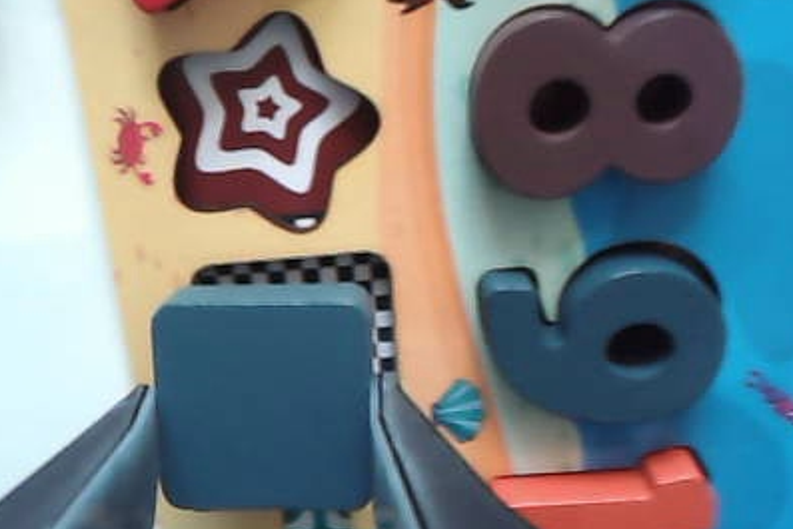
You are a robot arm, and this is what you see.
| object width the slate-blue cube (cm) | 2.8 |
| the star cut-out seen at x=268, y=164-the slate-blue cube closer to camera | slate-blue cube |
